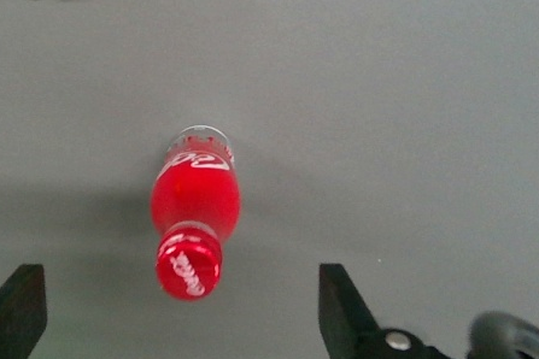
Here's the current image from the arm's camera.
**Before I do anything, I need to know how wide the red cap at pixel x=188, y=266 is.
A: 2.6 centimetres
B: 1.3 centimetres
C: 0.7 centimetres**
A

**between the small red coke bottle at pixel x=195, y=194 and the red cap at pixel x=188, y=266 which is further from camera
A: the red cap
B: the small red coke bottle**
B

